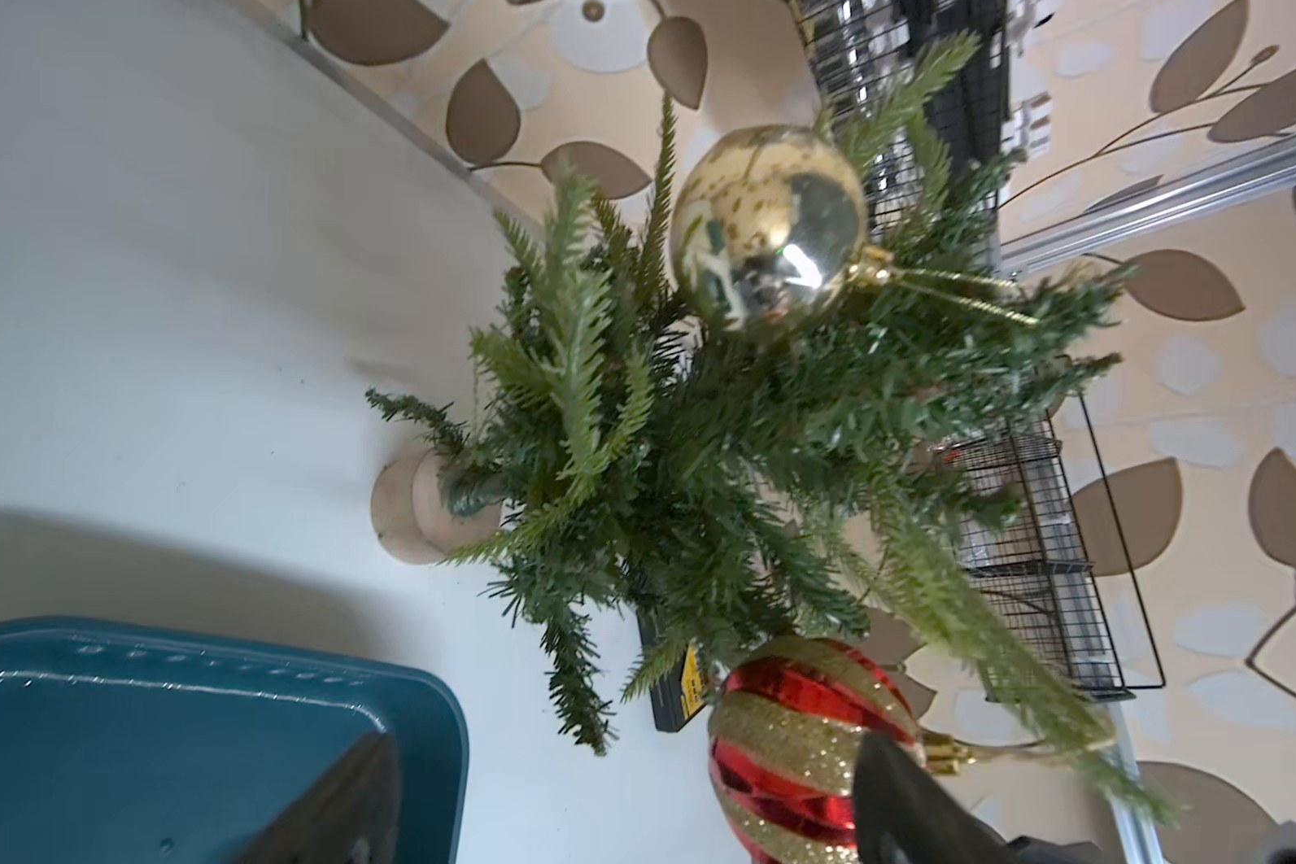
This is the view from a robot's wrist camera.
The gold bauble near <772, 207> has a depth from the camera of 14.7 cm.
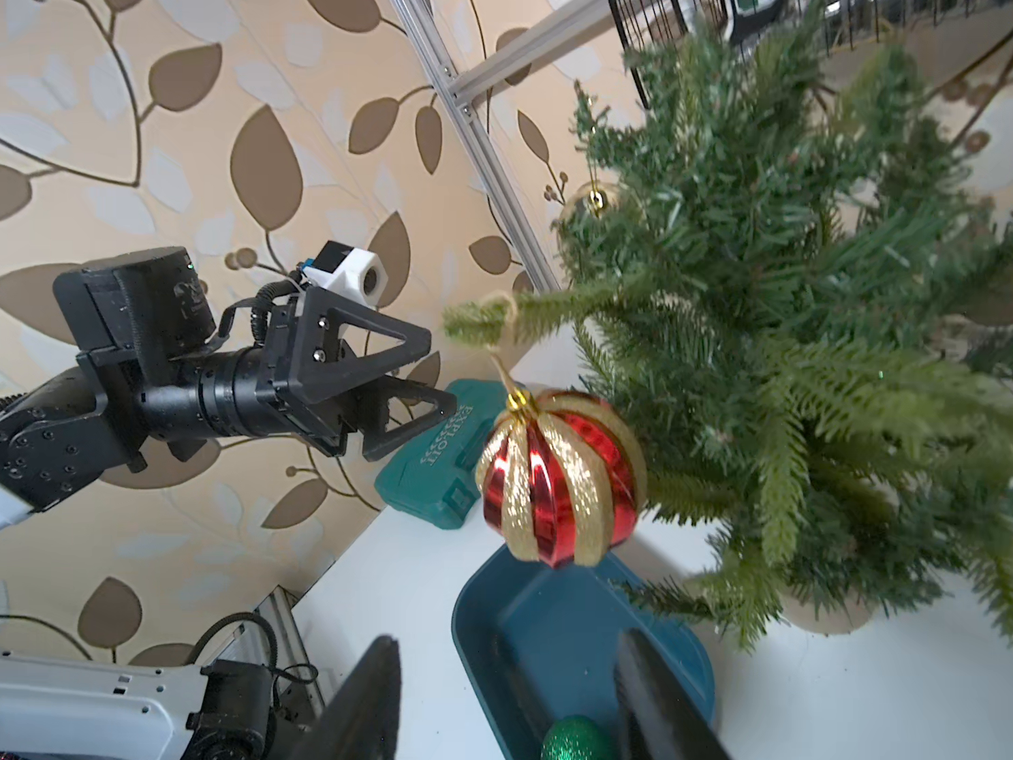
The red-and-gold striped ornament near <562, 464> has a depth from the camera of 18.2 cm.
